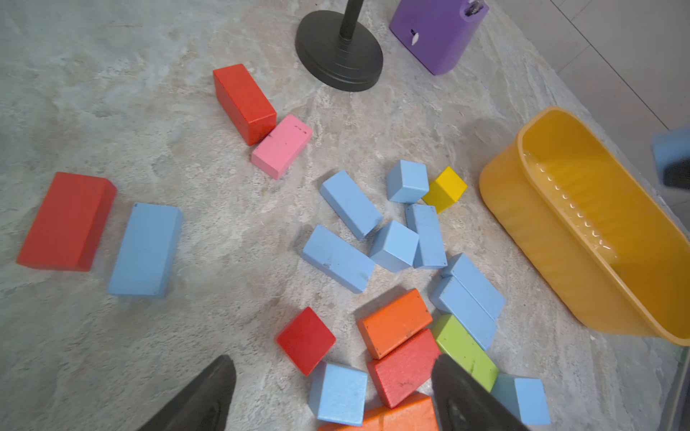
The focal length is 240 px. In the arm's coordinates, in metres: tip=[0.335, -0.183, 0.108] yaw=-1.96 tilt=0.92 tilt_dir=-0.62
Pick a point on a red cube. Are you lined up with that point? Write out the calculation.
Red cube: pixel (306, 340)
Where the gripper would land, going straight down: (306, 353)
Error right in the image: about 0.000 m
Error up in the image: about 0.008 m
Image right, in the arm's axes = (cos(yaw), sin(yaw)) = (cos(-1.96), sin(-1.96)) = (-0.379, -0.925)
Image up, in the arm's axes = (-sin(yaw), cos(yaw)) = (0.925, -0.379)
Move = error right * image right + error up * image up = 0.000 * (-0.379, -0.925) + 0.008 * (0.925, -0.379) = (0.007, -0.003) m
Goal = tip + move = (0.335, -0.183) + (0.007, -0.003) = (0.342, -0.186) m
Length of the move = sqrt(0.007^2 + (-0.003)^2) = 0.008 m
Lined up (within 0.02 m)? 0.008 < 0.02, so yes
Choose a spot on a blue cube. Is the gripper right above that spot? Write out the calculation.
Blue cube: pixel (338, 392)
Where the gripper would land, going straight down: (306, 353)
Error right in the image: about 0.023 m
Error up in the image: about -0.021 m
Image right, in the arm's axes = (cos(yaw), sin(yaw)) = (cos(-1.96), sin(-1.96)) = (-0.379, -0.925)
Image up, in the arm's axes = (-sin(yaw), cos(yaw)) = (0.925, -0.379)
Move = error right * image right + error up * image up = 0.023 * (-0.379, -0.925) + (-0.021) * (0.925, -0.379) = (-0.028, -0.013) m
Goal = tip + move = (0.335, -0.183) + (-0.028, -0.013) = (0.307, -0.196) m
Length of the move = sqrt((-0.028)^2 + (-0.013)^2) = 0.031 m
Lined up (within 0.02 m)? 0.031 >= 0.02, so no
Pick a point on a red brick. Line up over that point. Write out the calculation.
Red brick: pixel (67, 219)
Where the gripper would land, going straight down: (306, 353)
Error right in the image: about -0.153 m
Error up in the image: about 0.073 m
Image right, in the arm's axes = (cos(yaw), sin(yaw)) = (cos(-1.96), sin(-1.96)) = (-0.379, -0.925)
Image up, in the arm's axes = (-sin(yaw), cos(yaw)) = (0.925, -0.379)
Move = error right * image right + error up * image up = -0.153 * (-0.379, -0.925) + 0.073 * (0.925, -0.379) = (0.126, 0.114) m
Goal = tip + move = (0.335, -0.183) + (0.126, 0.114) = (0.461, -0.069) m
Length of the move = sqrt(0.126^2 + 0.114^2) = 0.170 m
Already lined up (within 0.02 m)? 0.170 >= 0.02, so no
